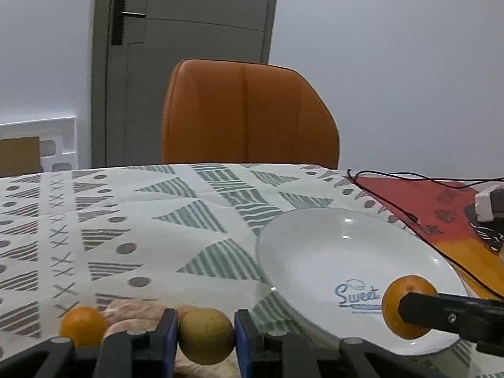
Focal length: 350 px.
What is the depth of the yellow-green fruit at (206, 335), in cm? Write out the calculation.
True span ≈ 2.2 cm
Edges: (206, 308), (206, 364)
Apparent span = 364 - 308 = 56 px
Distance = focal length · true span / apparent span = 350 · 2.2 / 56 = 13.8 cm
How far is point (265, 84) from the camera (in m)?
0.809
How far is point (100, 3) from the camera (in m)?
1.274
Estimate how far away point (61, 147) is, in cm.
155.6
